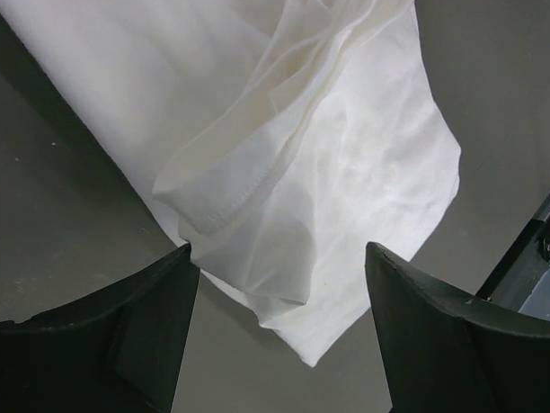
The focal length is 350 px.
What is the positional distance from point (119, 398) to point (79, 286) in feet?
0.348

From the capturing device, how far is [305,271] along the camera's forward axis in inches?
6.87

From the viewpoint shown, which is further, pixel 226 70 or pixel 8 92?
pixel 226 70

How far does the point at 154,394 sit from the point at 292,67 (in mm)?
126

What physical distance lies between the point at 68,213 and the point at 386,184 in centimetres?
18.3

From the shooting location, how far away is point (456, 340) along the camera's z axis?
0.070m

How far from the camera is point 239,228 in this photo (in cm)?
13.5

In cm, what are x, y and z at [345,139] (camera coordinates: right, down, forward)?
(4.1, -3.9, 20.5)

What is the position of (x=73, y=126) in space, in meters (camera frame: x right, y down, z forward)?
(-0.084, -0.033, 0.146)

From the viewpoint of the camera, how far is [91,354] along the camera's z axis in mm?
67

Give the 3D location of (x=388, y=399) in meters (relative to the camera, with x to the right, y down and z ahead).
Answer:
(0.133, 0.226, 0.407)

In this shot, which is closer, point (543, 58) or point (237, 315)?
point (237, 315)

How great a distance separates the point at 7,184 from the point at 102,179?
0.113 ft

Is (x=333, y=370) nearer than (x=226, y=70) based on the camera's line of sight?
No

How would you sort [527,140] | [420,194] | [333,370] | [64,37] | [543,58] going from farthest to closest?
[527,140], [543,58], [333,370], [420,194], [64,37]

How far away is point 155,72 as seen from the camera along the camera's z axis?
0.154 m

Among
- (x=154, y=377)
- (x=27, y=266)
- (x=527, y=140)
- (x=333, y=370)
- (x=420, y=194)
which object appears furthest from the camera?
(x=527, y=140)

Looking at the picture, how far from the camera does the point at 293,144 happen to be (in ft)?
0.450

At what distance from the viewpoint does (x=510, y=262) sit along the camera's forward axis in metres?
0.501

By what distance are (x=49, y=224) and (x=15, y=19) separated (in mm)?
79

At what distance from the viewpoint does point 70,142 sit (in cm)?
14.7

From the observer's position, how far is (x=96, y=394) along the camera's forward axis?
0.071 metres

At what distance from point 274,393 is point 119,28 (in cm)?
26.9
